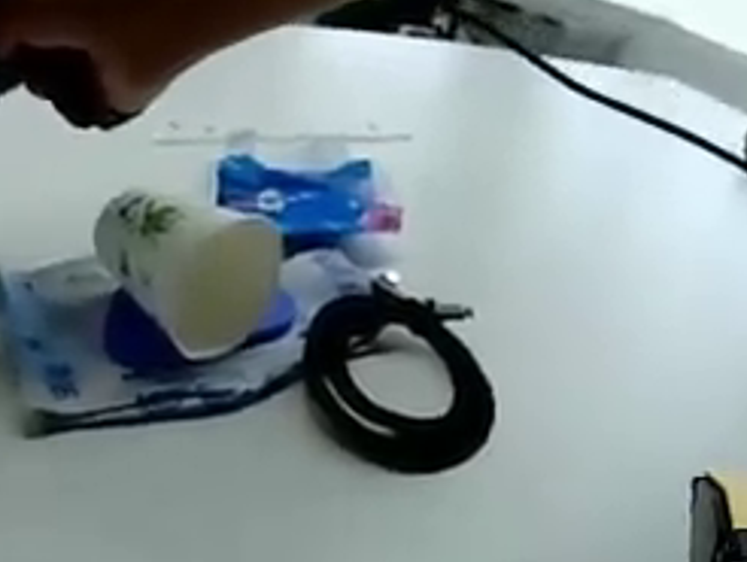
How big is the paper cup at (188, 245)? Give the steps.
True size ≈ 9.1 cm
Opposite edges: (138, 189), (257, 323)
Apparent size = √((257 − 138)² + (323 − 189)²) = 179 px
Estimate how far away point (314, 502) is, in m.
0.254
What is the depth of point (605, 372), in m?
0.371
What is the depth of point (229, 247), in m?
0.298
